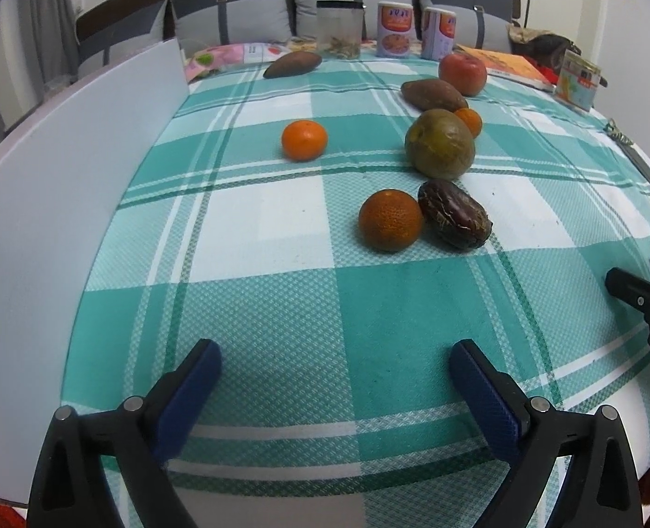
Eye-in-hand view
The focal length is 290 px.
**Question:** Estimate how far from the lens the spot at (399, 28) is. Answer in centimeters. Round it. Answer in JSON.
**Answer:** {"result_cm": 37}

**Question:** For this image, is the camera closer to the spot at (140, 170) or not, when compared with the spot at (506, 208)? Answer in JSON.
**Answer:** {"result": false}

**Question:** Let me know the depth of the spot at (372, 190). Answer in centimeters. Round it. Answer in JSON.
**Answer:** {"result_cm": 17}

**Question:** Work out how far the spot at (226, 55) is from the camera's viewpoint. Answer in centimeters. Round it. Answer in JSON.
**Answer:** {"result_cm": 38}

